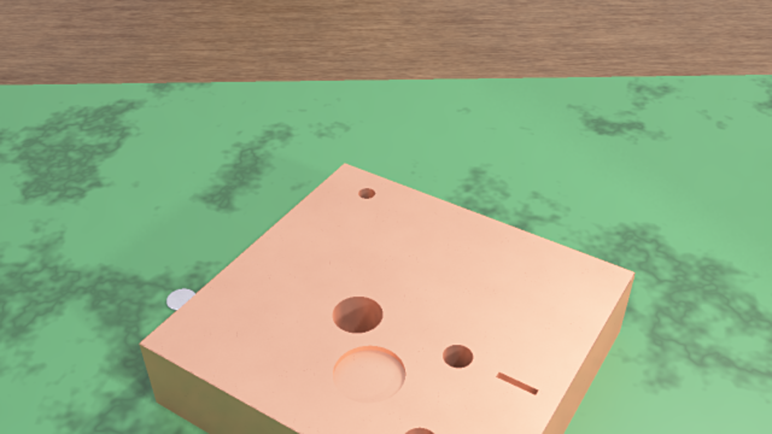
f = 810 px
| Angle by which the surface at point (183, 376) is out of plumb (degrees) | 1 |
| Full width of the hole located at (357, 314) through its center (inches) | 1 |
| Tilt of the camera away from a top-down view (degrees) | 50 |
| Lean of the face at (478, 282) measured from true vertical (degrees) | 90 |
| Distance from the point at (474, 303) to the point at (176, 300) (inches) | 8 |
